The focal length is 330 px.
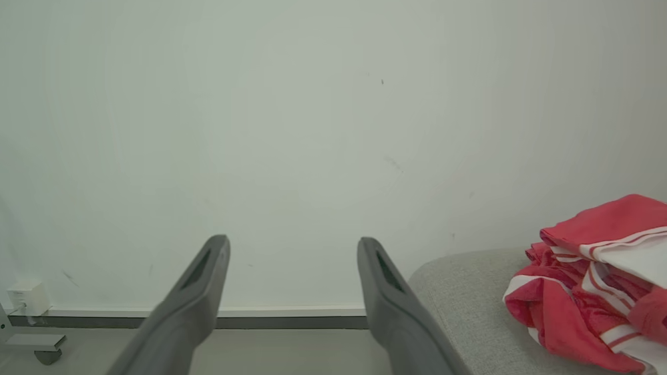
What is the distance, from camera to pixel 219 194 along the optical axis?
0.739 meters

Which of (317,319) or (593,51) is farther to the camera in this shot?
(317,319)

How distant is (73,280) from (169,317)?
3.431ft

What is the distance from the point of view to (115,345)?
778 millimetres

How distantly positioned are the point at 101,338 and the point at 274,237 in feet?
1.967

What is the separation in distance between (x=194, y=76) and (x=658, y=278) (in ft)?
2.414

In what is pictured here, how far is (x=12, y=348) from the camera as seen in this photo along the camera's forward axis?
695mm

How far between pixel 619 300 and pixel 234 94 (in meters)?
0.664

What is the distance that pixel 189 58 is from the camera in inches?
26.13

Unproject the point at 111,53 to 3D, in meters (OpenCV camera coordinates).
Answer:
(-0.464, -0.283, 0.662)

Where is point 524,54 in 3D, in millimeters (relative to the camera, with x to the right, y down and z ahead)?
(342, -239, 649)

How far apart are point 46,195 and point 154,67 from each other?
1.488 feet

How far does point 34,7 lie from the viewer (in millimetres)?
638

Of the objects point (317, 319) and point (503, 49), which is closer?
point (503, 49)

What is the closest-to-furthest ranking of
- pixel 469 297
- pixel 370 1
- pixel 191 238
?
pixel 469 297 → pixel 370 1 → pixel 191 238

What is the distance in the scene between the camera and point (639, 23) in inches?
24.65

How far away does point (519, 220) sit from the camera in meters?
0.737

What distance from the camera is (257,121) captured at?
69.4 centimetres

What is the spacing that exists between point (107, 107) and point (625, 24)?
3.338ft

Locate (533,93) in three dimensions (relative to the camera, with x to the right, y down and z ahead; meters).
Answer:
(0.370, -0.173, 0.667)

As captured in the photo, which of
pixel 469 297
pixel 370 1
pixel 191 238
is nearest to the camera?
pixel 469 297

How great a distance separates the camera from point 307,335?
81.0 cm
